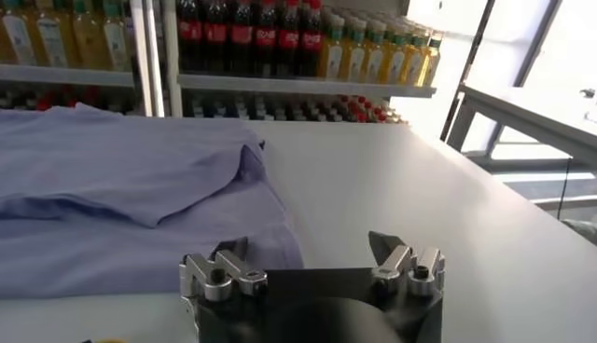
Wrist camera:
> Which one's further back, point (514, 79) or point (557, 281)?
Probably point (514, 79).
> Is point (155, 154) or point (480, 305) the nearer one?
Looks like point (480, 305).
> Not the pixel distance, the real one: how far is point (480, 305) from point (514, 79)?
It comes to 229.1 centimetres.
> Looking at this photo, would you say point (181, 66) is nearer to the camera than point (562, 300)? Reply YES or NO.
NO
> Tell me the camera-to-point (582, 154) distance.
Depth: 64.8 centimetres.
